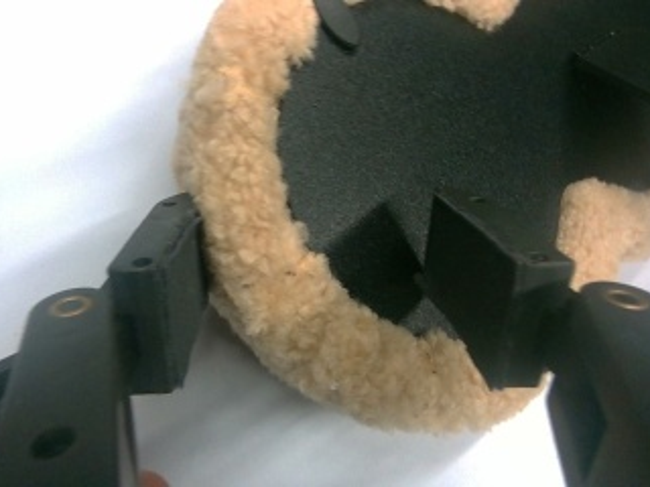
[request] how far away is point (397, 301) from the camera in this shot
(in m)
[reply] ~0.101 m.
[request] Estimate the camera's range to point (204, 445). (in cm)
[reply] ~10.4 cm.
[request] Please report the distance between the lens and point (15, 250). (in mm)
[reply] ~101 mm.
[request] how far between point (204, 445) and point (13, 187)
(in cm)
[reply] ~8.0 cm.
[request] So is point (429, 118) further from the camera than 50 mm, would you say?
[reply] Yes.
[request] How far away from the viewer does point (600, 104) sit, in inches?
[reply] ~5.8 in.
